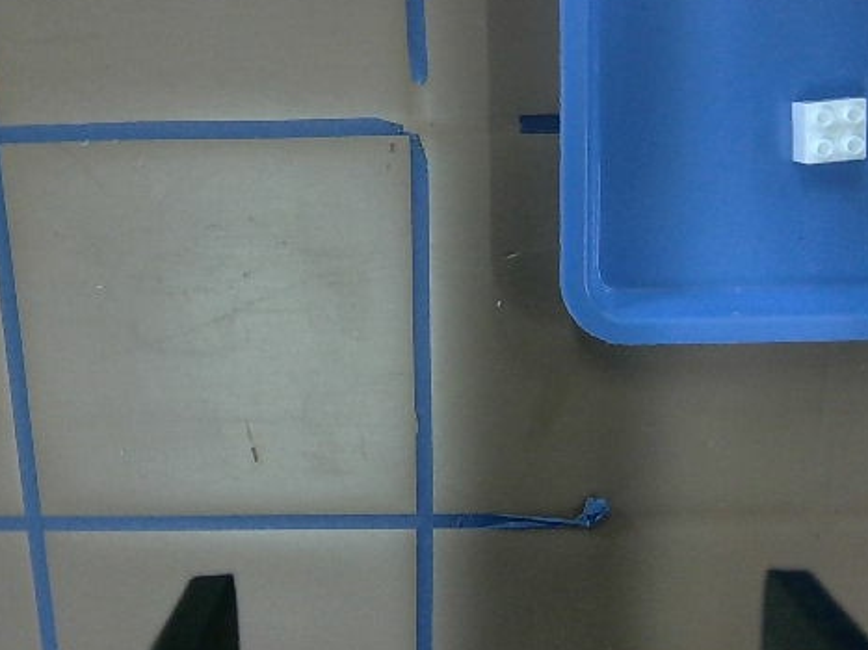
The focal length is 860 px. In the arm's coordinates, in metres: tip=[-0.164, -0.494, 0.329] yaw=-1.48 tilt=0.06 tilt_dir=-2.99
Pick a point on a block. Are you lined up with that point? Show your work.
Block: at (828, 129)
Where the gripper would land: (461, 273)
Error right in the image ≈ 0.194 m
Error up in the image ≈ 0.077 m
Image right, in the arm's axes = (cos(yaw), sin(yaw)) = (cos(-1.48), sin(-1.48)) = (0.091, -0.996)
Image up, in the arm's axes = (-sin(yaw), cos(yaw)) = (0.996, 0.091)
Move = error right × image right + error up × image up = 0.194 × (0.091, -0.996) + 0.077 × (0.996, 0.091) = (0.094, -0.186) m
Goal = tip + move = (-0.164, -0.494) + (0.094, -0.186) = (-0.070, -0.680) m
Distance to move = √(0.094² + (-0.186)²) = 0.208 m
Lined up (within 0.02 m)? 0.208 ≥ 0.02, so no
